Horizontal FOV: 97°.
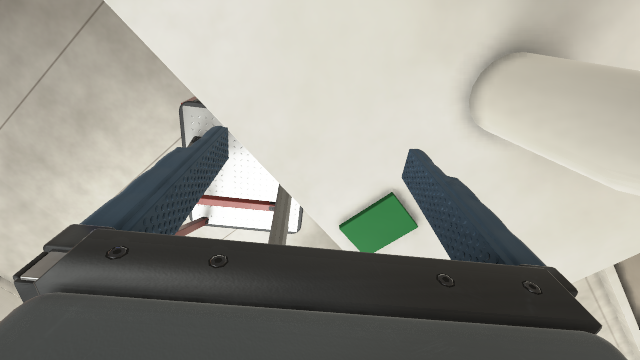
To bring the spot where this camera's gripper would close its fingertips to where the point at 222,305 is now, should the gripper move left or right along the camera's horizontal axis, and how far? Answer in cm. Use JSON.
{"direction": "left", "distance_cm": 2.0}

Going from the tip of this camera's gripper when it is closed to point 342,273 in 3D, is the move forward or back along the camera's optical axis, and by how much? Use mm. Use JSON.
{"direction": "back", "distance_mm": 135}

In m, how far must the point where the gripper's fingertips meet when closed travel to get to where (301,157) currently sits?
0.276

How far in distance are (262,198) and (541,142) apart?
1.128 metres

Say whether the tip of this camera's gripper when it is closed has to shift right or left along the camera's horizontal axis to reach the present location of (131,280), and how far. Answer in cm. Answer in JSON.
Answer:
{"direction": "left", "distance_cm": 4.0}

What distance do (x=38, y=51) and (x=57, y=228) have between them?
3.136 ft

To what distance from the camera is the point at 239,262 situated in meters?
0.071

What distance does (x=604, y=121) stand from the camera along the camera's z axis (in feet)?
0.806

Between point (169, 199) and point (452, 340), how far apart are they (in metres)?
0.110

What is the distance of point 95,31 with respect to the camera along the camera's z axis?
3.823 ft

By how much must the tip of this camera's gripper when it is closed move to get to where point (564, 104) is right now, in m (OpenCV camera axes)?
(0.245, -0.056, 0.077)

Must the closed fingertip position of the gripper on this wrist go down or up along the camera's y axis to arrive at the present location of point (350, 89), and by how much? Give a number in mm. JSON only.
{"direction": "up", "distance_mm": 118}

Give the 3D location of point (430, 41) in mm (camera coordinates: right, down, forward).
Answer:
(157, -196, 404)

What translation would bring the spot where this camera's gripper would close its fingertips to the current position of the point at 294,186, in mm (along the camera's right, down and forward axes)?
(-44, 31, 299)

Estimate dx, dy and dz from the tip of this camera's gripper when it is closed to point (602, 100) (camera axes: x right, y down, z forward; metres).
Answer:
(0.252, -0.051, 0.046)

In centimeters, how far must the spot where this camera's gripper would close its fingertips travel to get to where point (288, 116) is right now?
26.0

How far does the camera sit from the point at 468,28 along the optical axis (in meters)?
0.397

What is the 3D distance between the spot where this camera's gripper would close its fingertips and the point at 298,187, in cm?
30.4

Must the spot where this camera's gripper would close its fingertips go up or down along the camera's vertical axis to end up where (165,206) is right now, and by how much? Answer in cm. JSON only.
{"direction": "down", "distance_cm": 3.0}

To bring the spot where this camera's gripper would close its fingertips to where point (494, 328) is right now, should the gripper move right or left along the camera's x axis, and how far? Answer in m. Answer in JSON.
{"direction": "right", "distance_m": 0.039}
